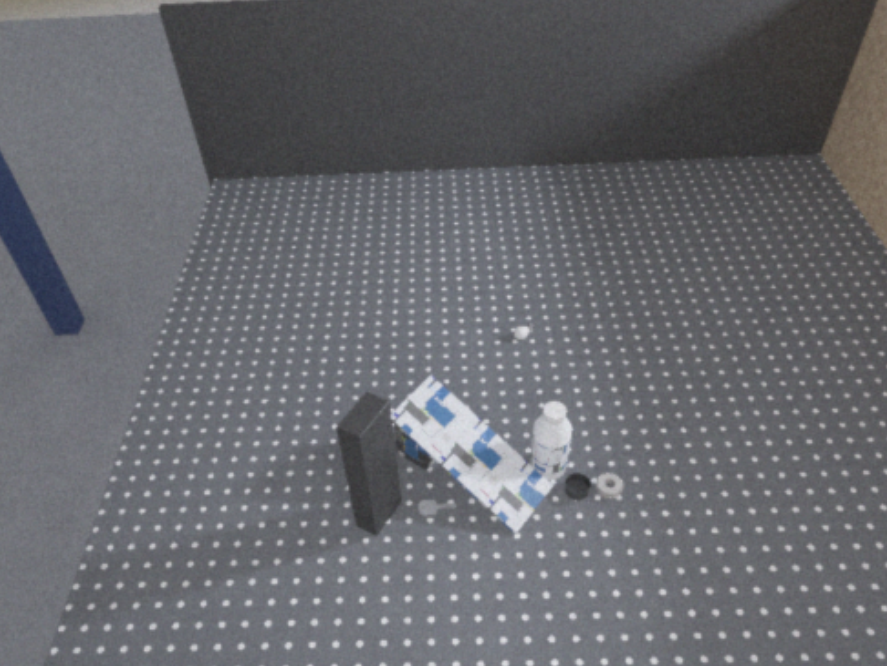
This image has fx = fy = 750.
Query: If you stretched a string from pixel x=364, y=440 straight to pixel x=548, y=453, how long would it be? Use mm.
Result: 284
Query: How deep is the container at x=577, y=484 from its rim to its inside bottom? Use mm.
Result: 13
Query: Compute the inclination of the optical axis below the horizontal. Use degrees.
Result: 43
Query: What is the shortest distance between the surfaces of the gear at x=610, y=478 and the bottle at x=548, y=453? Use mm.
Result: 47
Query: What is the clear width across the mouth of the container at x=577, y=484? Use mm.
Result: 34
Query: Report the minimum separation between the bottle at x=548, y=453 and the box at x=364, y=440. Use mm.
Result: 193
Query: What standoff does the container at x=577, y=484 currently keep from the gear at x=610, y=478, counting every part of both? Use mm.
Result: 9
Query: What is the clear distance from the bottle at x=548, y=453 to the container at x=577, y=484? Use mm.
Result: 13
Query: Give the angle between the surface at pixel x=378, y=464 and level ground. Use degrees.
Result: 90
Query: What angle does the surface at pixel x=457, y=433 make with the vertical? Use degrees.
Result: 65
